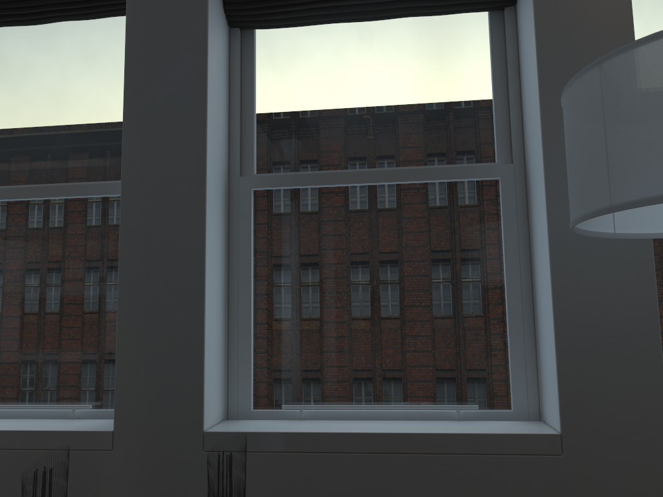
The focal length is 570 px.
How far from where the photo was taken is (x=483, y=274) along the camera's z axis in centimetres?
266

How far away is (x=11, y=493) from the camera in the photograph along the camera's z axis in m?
2.46

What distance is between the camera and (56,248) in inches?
116

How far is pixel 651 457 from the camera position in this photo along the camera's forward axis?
2.18 metres

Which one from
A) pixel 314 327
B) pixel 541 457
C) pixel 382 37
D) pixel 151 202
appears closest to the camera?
pixel 541 457

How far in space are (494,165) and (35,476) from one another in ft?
7.22

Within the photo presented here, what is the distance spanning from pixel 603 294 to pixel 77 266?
245 cm

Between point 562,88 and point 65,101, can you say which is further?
point 65,101

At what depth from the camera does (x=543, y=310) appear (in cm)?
243

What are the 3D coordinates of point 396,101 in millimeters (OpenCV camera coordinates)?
(323, -728, 2852)

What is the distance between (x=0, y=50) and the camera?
316 cm

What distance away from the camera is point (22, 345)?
9.49 feet

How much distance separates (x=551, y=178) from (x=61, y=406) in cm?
248

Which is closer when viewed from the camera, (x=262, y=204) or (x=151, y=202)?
(x=151, y=202)

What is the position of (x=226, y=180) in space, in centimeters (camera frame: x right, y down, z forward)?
(-52, -33, 282)

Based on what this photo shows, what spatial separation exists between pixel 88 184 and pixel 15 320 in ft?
2.56

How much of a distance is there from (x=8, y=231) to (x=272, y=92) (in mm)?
1553

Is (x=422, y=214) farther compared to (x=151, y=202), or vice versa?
(x=422, y=214)

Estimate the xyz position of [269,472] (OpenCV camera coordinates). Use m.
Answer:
(-0.25, 0.91, 2.34)

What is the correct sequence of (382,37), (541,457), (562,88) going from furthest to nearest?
1. (382,37)
2. (562,88)
3. (541,457)

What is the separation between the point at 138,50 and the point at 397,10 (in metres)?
1.25

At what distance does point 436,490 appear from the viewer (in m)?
2.25

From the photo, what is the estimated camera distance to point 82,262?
291 cm
